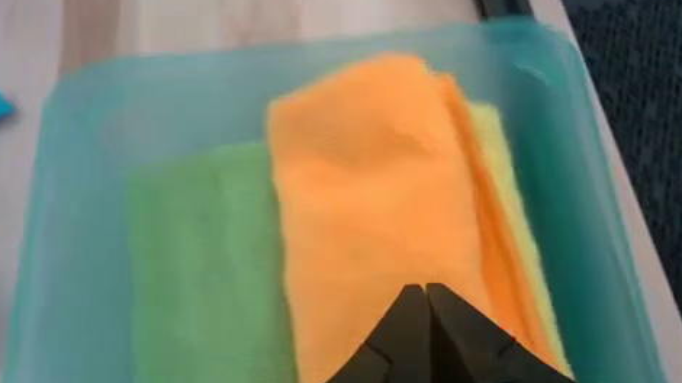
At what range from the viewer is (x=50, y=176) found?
9.46 inches

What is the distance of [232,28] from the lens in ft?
0.876

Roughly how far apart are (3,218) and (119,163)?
0.059 meters

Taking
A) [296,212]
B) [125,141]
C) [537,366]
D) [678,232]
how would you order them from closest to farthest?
[537,366] → [296,212] → [125,141] → [678,232]

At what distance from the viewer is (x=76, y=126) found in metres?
0.251

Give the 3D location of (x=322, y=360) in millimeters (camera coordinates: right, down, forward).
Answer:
(-5, 46, 126)

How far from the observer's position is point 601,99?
0.532 metres

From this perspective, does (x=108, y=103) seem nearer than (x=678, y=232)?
Yes

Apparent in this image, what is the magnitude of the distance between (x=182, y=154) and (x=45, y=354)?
0.348 ft

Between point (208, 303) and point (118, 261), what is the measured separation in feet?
0.236

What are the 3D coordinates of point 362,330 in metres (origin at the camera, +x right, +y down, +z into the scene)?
(0.006, 0.037, 0.125)

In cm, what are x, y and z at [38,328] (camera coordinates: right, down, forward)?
(-13.2, 6.0, 21.1)

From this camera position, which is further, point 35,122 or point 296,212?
point 35,122

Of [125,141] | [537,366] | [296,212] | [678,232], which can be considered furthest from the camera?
[678,232]

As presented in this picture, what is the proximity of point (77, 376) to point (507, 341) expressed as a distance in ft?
0.642

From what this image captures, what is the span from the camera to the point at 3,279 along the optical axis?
0.221 meters

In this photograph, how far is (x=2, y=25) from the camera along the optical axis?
28.2 centimetres

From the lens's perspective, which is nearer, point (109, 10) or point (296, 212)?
point (296, 212)

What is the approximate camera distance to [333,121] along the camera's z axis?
0.154 metres

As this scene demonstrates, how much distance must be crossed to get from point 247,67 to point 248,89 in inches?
0.54

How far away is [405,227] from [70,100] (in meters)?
0.211

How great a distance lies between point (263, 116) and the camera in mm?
243

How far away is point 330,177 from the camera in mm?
148
